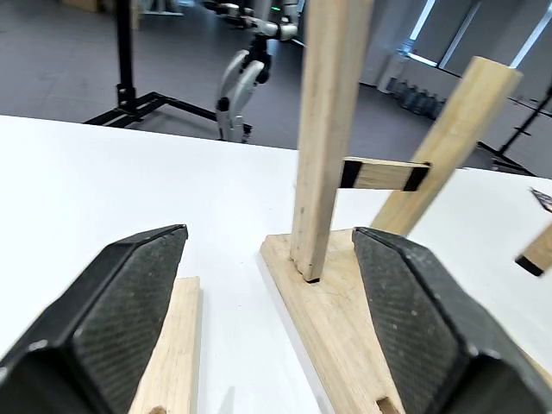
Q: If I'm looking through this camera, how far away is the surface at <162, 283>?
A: 81 mm.
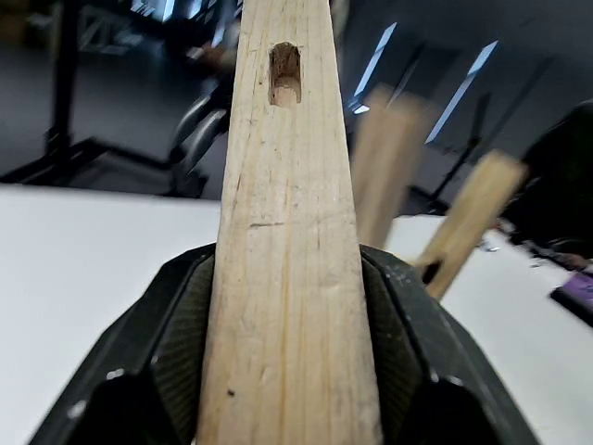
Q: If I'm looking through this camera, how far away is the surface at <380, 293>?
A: 68 mm.
